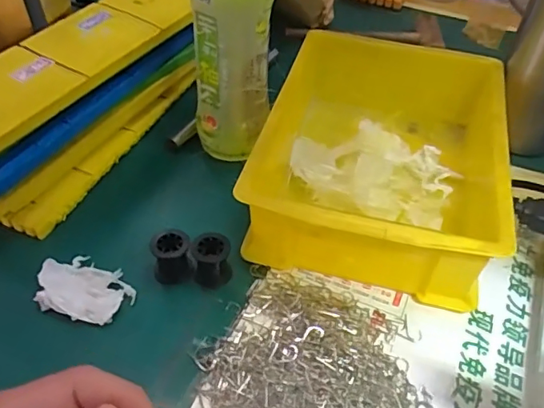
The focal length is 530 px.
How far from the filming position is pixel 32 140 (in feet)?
1.242

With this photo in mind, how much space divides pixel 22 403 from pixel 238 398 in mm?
131

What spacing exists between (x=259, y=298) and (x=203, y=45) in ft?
0.640

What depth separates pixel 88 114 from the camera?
1.383ft

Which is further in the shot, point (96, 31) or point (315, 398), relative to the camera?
point (96, 31)

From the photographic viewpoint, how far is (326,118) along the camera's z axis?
21.48 inches

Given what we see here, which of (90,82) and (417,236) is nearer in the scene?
(417,236)

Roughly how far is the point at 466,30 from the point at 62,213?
54.1cm

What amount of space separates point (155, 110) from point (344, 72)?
18.3cm

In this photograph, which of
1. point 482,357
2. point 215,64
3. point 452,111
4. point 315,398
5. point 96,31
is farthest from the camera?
point 452,111

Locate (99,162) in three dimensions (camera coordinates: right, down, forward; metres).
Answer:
(-0.148, -0.035, 0.451)

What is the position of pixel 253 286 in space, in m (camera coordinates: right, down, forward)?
(-0.013, 0.059, 0.376)

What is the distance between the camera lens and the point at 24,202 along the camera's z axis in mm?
406

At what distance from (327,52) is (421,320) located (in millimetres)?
255

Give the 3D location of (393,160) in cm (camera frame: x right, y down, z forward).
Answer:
(10.1, -3.6, 43.8)

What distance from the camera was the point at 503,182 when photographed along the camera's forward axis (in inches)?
14.02

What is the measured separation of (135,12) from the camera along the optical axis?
478 mm

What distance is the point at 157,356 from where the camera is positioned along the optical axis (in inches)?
13.43

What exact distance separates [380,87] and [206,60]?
179 millimetres

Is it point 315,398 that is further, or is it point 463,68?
point 463,68

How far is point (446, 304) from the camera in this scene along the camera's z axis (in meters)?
0.367

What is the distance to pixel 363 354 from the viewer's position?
13.26 inches

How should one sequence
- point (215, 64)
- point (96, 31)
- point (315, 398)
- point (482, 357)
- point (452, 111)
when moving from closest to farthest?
1. point (315, 398)
2. point (482, 357)
3. point (215, 64)
4. point (96, 31)
5. point (452, 111)
